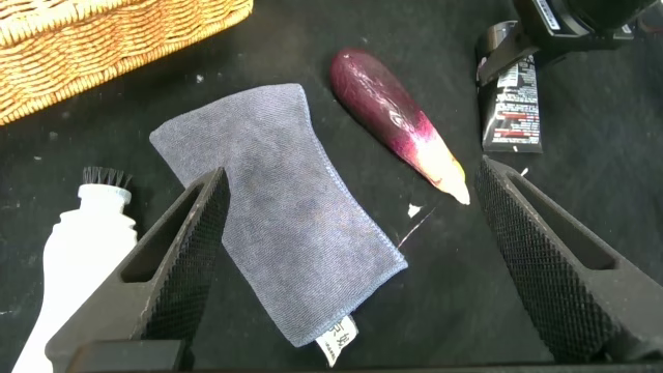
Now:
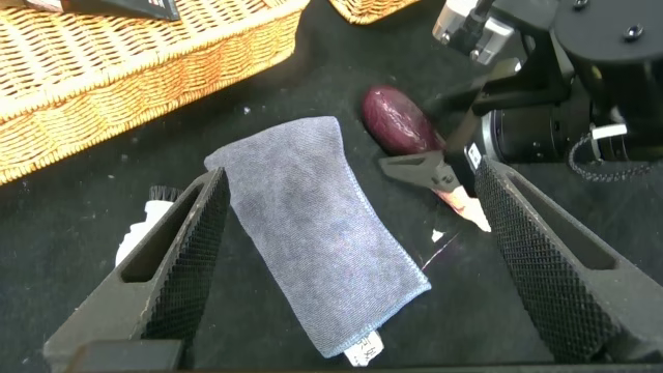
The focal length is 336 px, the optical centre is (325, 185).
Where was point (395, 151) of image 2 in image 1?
[367, 121]
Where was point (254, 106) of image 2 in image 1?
[207, 73]
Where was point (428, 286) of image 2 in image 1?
[404, 264]
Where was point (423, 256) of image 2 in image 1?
[399, 233]
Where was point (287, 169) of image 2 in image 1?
[245, 143]
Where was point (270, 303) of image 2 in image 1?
[233, 291]
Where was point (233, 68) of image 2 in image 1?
[180, 30]
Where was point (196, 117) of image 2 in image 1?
[139, 87]
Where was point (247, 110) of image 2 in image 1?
[199, 78]
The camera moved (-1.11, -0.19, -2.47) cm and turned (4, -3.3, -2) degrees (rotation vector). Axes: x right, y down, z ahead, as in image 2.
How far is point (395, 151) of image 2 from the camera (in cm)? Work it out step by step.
In image 1: (367, 121)
Lens distortion: small
With the camera's turn undone = (367, 121) rotated by (-4, 3.3, 2) degrees = (388, 146)
Shift in x = 388 - 395 = -7 px, too small to triangulate
Estimated depth ≈ 30.6 cm
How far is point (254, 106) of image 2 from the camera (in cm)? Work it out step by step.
In image 1: (207, 73)
Lens distortion: small
With the camera's turn undone = (207, 73) rotated by (-4, 3.3, 2) degrees = (234, 97)
Shift in x = 234 - 254 = -20 px
Pixels from centre = 234 - 325 = -91 px
Depth = (focal length × move right - pixels from centre × move ahead) / shift = (336 × (-1.11) - (-91) × (-2.47)) / (-20) = (-372.96 - 224.77) / (-20) = -597.73 / (-20) = 29.9 cm
